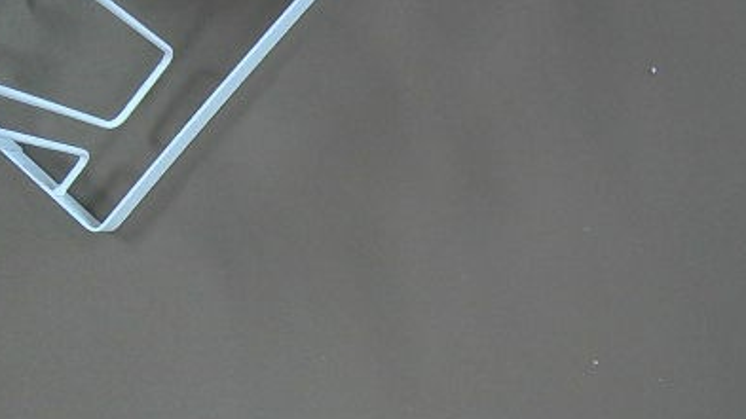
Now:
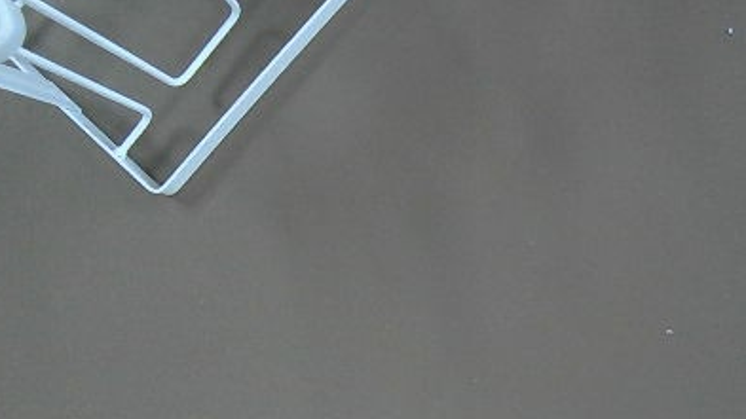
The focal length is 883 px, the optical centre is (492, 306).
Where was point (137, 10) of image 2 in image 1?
[73, 51]
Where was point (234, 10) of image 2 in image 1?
[166, 53]
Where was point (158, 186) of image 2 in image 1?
[98, 224]
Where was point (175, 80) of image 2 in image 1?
[110, 123]
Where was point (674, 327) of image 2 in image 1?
[600, 357]
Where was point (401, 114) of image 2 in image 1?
[333, 152]
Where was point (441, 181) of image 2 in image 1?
[373, 217]
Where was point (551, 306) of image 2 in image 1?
[481, 338]
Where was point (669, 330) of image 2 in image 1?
[595, 361]
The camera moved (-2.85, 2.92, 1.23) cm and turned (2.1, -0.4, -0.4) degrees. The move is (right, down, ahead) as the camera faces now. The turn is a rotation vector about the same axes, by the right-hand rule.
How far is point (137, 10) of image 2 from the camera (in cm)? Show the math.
Same point in image 1: (73, 51)
Lens distortion: small
Without the rotation = (73, 51) rotated by (-2.1, 0.4, 0.4) degrees = (86, 84)
Shift in y = 84 - 10 = 74 px
Pixels from centre = 84 - 306 = -222 px
Depth = (focal length * move down - pixels from centre * move ahead) / shift = (883 * 2.92 - (-222) * 1.23) / 74 = (2578.36 - (-273.06)) / 74 = 2851.42 / 74 = 38.5 cm
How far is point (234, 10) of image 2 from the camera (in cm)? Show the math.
Same point in image 1: (166, 53)
Lens distortion: small
Without the rotation = (166, 53) rotated by (-2.1, 0.4, 0.4) degrees = (178, 86)
Shift in y = 86 - 10 = 76 px
Pixels from centre = 86 - 306 = -220 px
Depth = (focal length * move down - pixels from centre * move ahead) / shift = (883 * 2.92 - (-220) * 1.23) / 76 = (2578.36 - (-270.6)) / 76 = 2848.96 / 76 = 37.5 cm
